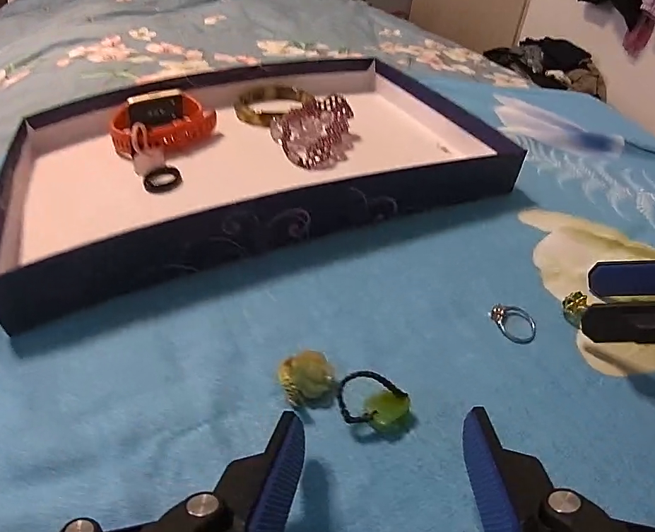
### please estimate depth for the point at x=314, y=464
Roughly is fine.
around 128 millimeters

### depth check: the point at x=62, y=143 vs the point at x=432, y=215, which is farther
the point at x=62, y=143

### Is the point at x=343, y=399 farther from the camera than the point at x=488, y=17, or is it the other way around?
the point at x=488, y=17

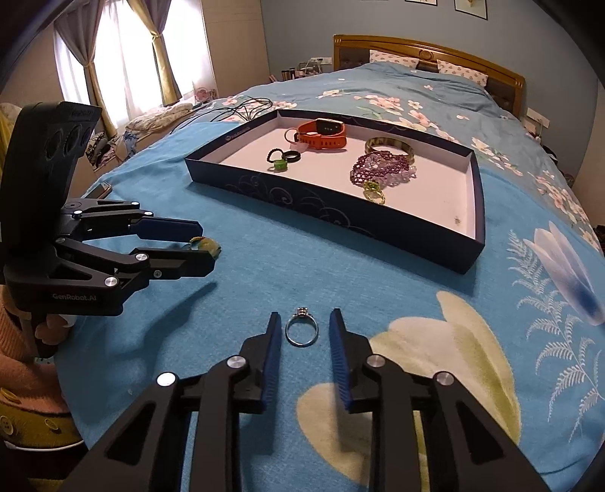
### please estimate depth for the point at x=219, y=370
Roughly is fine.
around 70 millimeters

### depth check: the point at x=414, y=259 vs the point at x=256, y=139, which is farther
the point at x=256, y=139

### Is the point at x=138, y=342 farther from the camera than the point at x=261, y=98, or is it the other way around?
the point at x=261, y=98

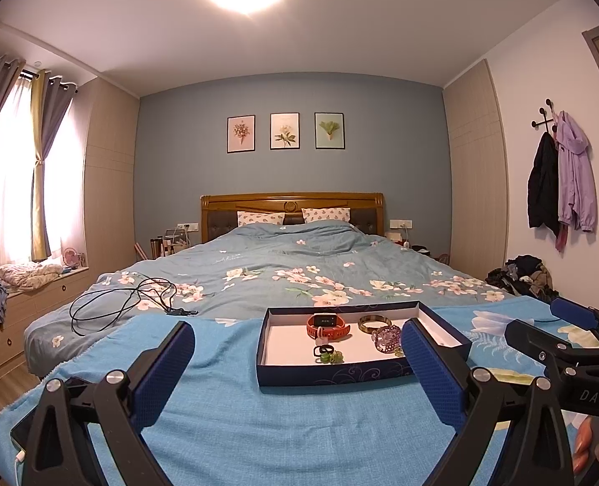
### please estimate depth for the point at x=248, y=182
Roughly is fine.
around 2496 millimeters

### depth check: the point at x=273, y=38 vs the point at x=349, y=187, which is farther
the point at x=349, y=187

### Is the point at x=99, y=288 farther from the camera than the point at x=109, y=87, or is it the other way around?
the point at x=109, y=87

